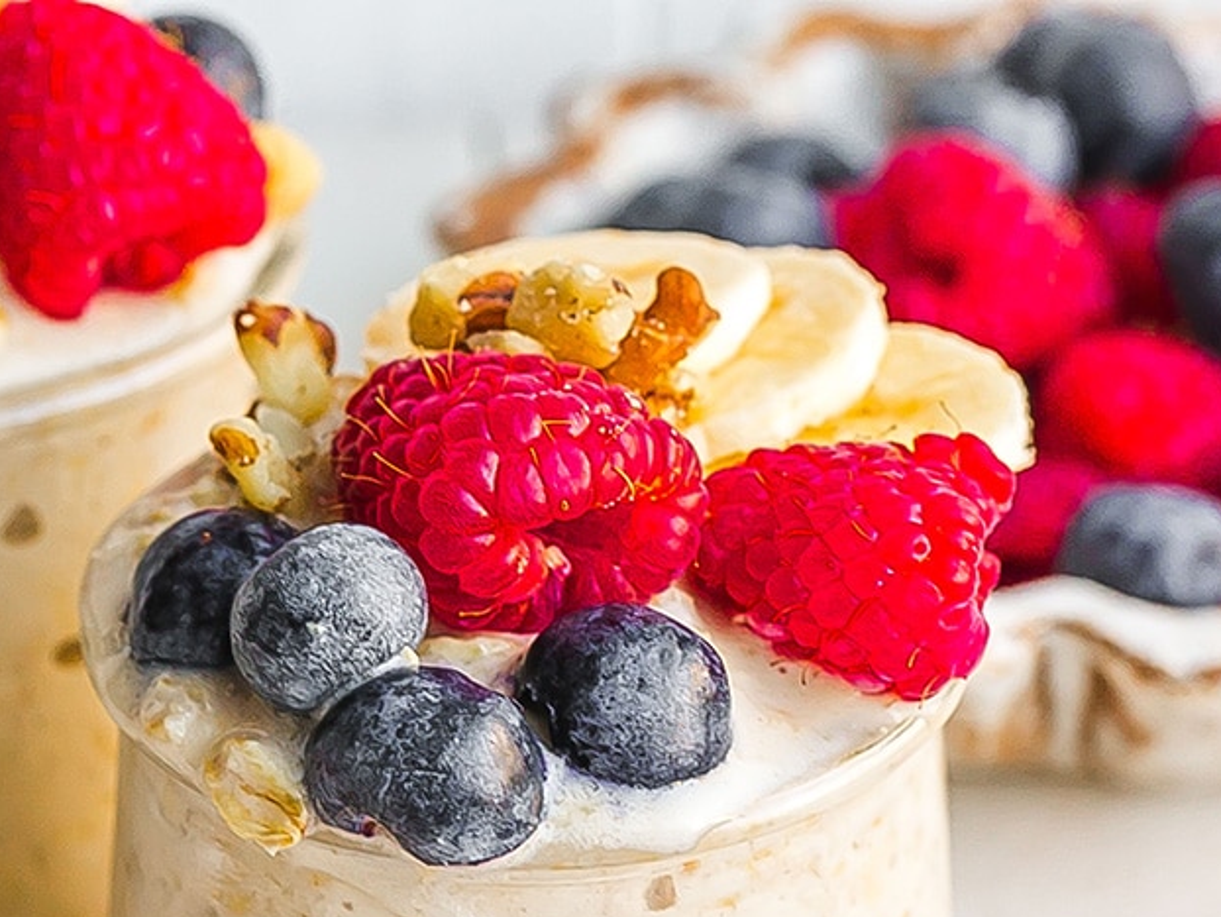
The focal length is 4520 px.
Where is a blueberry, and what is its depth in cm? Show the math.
Pixel: (428, 766)
Endpoints: (311, 739), (544, 794)
Size in the image = sqrt((544 - 311)**2 + (794 - 739)**2) = 239 px
Physical size ~ 1.7 cm
Depth = focal length * physical size / size in the image = 4520 * 1.7 / 239 = 32.2 cm
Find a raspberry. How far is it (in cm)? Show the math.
Pixel: (519, 485)
Endpoints: (338, 434), (697, 539)
Size in the image = sqrt((697 - 338)**2 + (539 - 434)**2) = 374 px
Physical size ~ 2.8 cm
Depth = focal length * physical size / size in the image = 4520 * 2.8 / 374 = 33.8 cm
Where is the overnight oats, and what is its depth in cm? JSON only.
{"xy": [546, 894], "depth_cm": 34.2}
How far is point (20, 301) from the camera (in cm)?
38.7
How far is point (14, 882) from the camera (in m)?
0.41
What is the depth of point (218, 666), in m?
0.35
